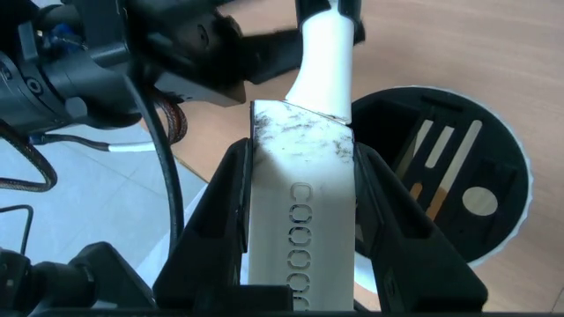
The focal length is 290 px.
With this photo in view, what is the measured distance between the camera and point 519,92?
0.41 m

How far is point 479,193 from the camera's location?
18.9 cm

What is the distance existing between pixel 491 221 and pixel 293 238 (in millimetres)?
138

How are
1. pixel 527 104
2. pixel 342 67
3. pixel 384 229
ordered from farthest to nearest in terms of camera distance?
1. pixel 527 104
2. pixel 342 67
3. pixel 384 229

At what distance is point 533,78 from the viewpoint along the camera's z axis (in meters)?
0.42

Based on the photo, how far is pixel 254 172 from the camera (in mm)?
125

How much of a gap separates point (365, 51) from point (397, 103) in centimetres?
35.3

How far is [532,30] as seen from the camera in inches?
18.04

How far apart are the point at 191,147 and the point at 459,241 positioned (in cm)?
48.0

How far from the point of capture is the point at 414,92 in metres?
0.24

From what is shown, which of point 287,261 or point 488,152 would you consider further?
point 488,152

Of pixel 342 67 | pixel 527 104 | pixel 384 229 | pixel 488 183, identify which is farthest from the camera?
pixel 527 104

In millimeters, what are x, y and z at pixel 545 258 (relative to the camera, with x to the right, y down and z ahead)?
(283, 108, 312)

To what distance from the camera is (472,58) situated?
0.47m

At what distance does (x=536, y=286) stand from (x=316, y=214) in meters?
0.33

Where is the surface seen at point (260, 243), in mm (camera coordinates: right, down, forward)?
(-9, 35, 120)

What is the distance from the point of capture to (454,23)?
51.5 centimetres

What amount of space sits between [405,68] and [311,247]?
1.535ft

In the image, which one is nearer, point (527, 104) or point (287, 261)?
point (287, 261)

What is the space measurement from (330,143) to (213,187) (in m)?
0.06

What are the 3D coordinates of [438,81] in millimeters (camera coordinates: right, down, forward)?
(251, -125, 464)

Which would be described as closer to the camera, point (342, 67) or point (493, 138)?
point (342, 67)

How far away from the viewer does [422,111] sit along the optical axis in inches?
8.92
